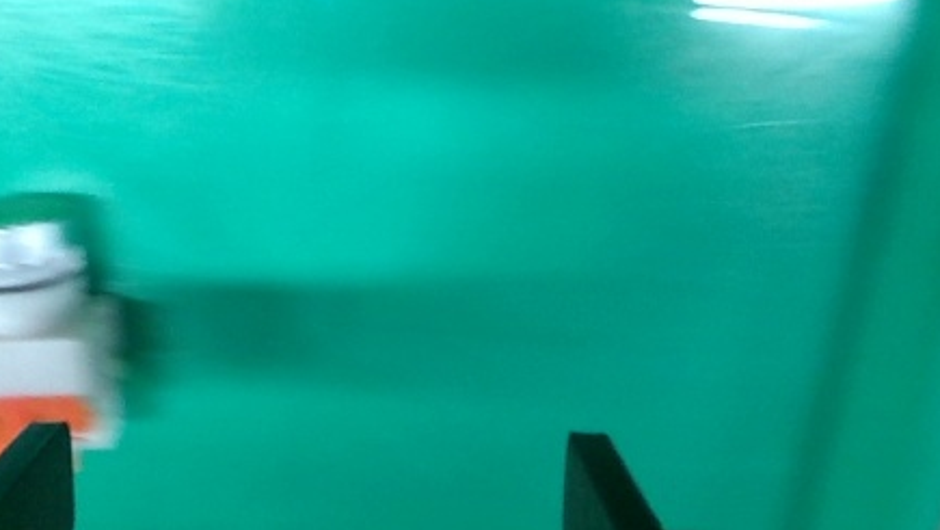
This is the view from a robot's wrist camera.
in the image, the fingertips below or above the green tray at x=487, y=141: below
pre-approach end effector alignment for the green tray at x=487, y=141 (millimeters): right by 40, then up by 63
